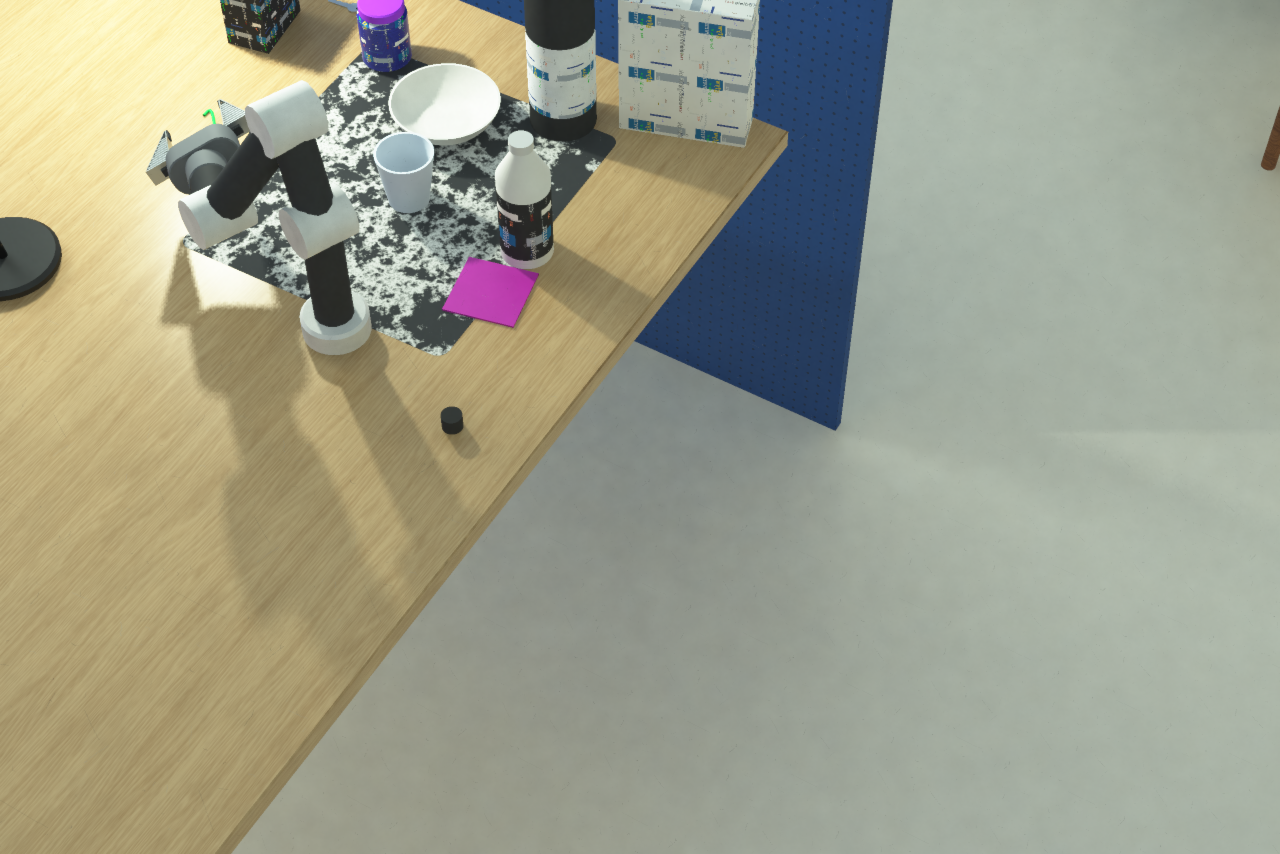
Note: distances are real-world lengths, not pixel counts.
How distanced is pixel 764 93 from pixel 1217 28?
154.2cm

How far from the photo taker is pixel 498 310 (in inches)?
99.17

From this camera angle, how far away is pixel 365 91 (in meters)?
2.77

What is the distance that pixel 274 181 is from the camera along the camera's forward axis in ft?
8.73

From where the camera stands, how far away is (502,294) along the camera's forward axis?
2535 mm

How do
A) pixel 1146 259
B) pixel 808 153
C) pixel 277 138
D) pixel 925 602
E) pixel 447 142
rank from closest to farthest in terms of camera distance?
pixel 277 138 → pixel 447 142 → pixel 808 153 → pixel 925 602 → pixel 1146 259

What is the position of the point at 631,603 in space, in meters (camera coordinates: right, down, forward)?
(-0.014, 0.284, 3.347)

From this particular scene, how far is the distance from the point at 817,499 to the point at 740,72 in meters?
1.06

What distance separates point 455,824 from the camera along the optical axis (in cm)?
309.9

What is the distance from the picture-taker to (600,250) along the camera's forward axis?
8.485 ft

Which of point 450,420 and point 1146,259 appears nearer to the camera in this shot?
point 450,420

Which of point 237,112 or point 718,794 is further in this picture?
point 718,794

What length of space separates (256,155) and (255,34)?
56.1 cm

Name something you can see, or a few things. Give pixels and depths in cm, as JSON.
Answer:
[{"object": "cup", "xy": [405, 170], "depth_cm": 263.9}, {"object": "bottle", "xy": [524, 204], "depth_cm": 247.8}]

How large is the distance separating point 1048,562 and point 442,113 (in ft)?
4.28

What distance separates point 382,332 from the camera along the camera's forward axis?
2500 mm

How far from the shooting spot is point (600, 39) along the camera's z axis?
10.483ft

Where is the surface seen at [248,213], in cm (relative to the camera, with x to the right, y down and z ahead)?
(-44.8, -24.4, 237.9)
